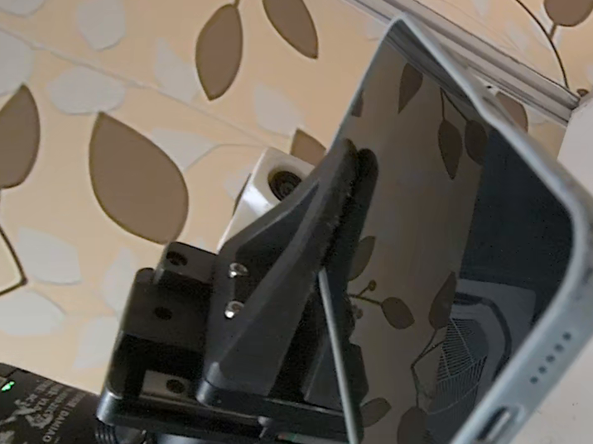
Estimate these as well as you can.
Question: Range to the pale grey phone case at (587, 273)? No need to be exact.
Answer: Estimated at 7 cm.

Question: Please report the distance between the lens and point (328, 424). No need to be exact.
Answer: It's roughly 20 cm from the lens.

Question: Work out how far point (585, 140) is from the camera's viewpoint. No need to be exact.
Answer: Point (585, 140) sits about 64 cm away.

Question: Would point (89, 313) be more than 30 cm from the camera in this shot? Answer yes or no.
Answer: yes

